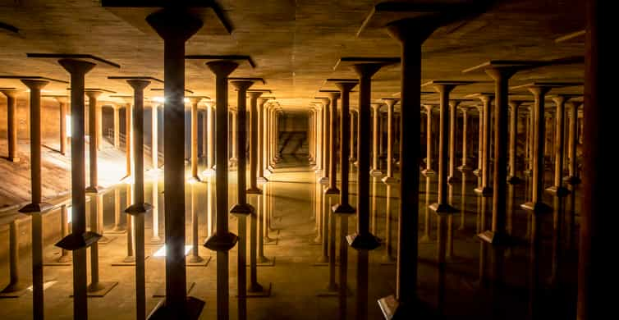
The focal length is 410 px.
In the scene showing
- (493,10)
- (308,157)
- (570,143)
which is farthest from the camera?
(308,157)

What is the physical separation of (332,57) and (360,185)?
2892mm

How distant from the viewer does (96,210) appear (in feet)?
44.4

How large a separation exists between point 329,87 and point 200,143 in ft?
95.0

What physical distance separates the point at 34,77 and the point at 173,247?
9.54 m

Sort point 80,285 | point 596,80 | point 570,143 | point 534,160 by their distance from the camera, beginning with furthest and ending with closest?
point 570,143
point 534,160
point 80,285
point 596,80

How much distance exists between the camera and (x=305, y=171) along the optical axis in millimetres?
25234

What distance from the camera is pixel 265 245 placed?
9258 mm

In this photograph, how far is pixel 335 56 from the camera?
8391mm

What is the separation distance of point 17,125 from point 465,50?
24259 millimetres

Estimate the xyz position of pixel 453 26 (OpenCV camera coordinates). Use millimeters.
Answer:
(2078, -1924, 5914)

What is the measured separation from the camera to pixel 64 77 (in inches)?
476

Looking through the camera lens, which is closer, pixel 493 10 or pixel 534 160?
pixel 493 10

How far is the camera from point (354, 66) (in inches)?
357

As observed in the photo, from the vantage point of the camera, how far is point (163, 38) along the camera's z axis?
568 cm

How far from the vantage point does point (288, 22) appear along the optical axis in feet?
19.1

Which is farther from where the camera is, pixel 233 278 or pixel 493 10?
pixel 233 278

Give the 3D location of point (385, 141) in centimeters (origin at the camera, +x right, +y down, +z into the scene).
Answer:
(764, -186, 4125)

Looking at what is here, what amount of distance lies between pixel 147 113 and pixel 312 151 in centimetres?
1558

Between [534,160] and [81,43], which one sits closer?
[81,43]

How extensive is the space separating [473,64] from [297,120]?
36.4m

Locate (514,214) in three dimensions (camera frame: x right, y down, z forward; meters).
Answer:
(6.39, 1.70, 12.80)

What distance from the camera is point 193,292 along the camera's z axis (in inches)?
259
